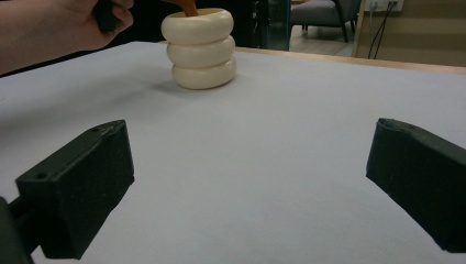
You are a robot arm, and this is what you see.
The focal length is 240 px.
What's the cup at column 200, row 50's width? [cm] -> 9.4 centimeters
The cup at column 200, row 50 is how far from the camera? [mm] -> 322 millimeters
